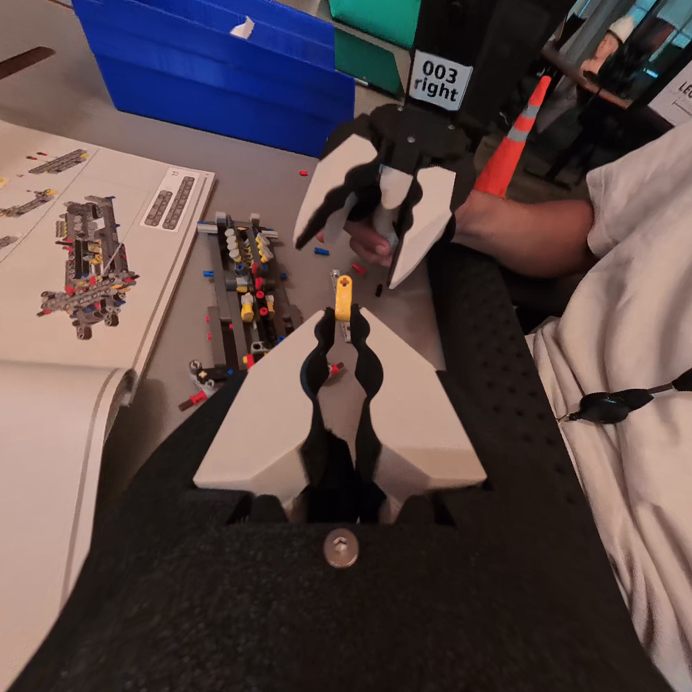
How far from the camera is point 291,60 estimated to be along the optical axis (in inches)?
12.59

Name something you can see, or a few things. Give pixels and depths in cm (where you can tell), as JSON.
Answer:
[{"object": "open instruction booklet", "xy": [93, 232], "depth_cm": 24.3}, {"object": "half-built lego chassis", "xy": [247, 292]}, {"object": "orange cone", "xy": [513, 150], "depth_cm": 178.2}, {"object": "black perforated strip", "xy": [498, 374], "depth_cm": 26.6}, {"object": "blue bin", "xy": [209, 75], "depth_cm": 32.4}]

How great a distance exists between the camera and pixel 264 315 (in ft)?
0.690

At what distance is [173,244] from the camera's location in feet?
0.855

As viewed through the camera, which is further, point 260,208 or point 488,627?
point 260,208

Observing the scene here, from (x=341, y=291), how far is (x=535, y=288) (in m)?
0.401

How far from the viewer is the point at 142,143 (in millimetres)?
327

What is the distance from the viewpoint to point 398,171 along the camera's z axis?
21.4cm

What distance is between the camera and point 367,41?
2.975 feet

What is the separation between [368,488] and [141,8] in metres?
0.473

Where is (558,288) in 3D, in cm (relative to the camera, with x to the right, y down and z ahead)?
(32.2, -8.6, 43.9)

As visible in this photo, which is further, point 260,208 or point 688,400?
point 260,208

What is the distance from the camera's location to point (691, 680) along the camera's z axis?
0.683 feet

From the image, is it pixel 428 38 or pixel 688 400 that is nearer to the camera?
pixel 428 38

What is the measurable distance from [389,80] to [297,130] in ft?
1.745

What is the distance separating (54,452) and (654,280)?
0.448m

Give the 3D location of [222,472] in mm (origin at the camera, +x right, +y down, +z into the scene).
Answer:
(-28, 29, 66)

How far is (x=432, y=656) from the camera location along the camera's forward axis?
3.9cm
